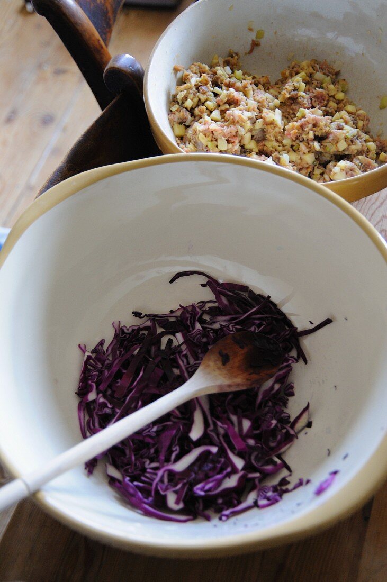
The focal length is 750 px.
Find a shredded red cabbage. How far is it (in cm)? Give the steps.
Pixel: (199, 428)
Edge pixels: (190, 518), (197, 272)
Size in the image = √((197 - 190)² + (518 - 272)²) = 246 px
Real size ≈ 21.0 cm
Distance = focal length · real size / size in the image = 750 · 21.0 / 246 = 64.0 cm
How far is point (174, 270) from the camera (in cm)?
74.7
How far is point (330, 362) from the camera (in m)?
0.662
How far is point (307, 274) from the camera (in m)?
0.697
